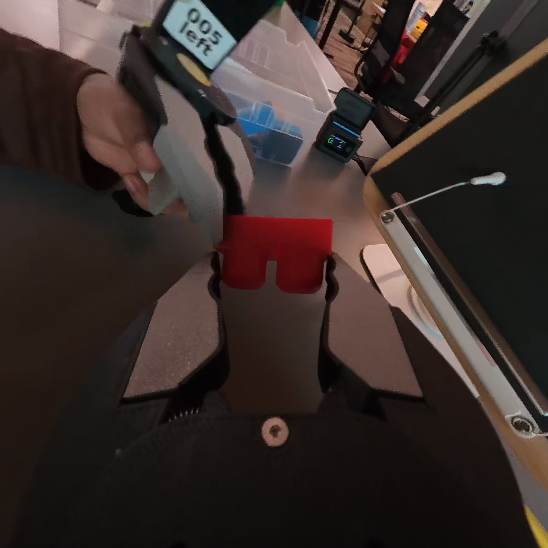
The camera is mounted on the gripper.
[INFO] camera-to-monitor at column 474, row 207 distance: 0.208 meters
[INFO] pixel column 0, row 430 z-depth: 0.133 meters
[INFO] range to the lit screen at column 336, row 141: 0.422 meters
